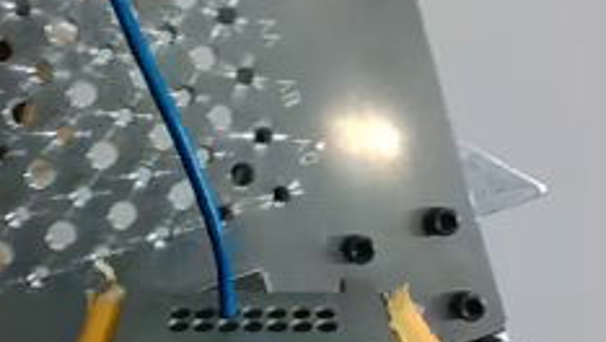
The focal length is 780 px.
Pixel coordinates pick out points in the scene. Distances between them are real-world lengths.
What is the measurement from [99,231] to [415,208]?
0.104 metres

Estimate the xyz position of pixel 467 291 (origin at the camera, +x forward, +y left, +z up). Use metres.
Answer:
(0.266, -0.055, -0.041)

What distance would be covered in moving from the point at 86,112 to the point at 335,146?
0.080m

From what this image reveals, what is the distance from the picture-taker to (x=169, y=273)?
0.245 m

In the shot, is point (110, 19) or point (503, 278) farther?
point (503, 278)

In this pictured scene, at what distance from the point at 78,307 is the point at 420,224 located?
0.115 metres

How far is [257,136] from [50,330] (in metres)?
0.090

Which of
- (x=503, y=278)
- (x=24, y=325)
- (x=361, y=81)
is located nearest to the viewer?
(x=24, y=325)

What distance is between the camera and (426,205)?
0.263 metres

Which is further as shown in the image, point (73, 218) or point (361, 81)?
point (361, 81)

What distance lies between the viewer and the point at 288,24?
0.253m

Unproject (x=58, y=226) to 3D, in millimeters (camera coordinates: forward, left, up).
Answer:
(237, 76, -17)

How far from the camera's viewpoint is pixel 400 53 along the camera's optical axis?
26.1 cm

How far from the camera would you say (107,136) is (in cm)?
24.0

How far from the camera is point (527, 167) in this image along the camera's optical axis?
30.6cm

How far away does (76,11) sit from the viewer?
23.8cm

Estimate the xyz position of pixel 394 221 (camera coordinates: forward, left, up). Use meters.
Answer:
(0.261, -0.030, -0.017)

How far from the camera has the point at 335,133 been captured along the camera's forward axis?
257 millimetres

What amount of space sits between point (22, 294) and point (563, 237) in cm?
20.2

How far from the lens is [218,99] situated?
0.813 feet

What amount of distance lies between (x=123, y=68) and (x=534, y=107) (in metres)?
0.157

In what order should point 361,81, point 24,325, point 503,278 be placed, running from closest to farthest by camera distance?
point 24,325
point 361,81
point 503,278

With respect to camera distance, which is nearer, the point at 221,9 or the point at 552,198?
the point at 221,9
